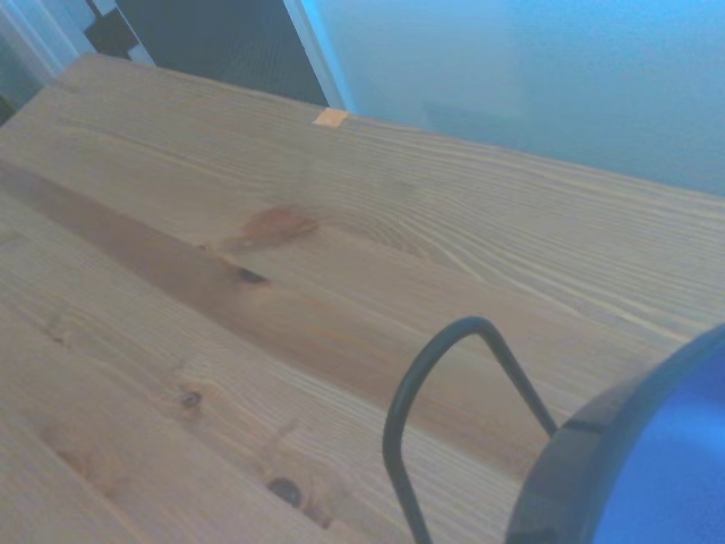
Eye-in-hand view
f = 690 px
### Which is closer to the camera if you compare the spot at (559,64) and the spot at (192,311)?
The spot at (192,311) is nearer.

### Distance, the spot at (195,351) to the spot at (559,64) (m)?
Straight line: 0.416 m.

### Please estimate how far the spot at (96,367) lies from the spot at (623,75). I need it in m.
Close to 0.457 m.

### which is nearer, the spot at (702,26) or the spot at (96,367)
That would be the spot at (96,367).

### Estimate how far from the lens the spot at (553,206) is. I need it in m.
Approximately 0.357 m.

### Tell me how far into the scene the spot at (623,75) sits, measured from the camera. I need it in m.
It's 0.572 m away.

